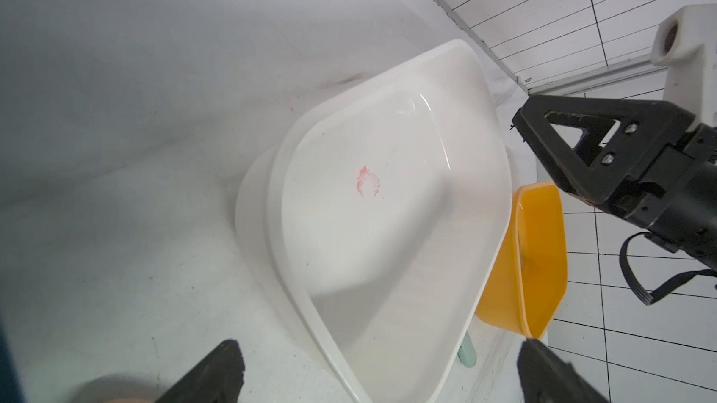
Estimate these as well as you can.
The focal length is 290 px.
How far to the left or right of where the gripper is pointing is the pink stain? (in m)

Left 0.005m.

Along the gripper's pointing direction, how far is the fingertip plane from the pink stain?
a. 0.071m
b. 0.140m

b

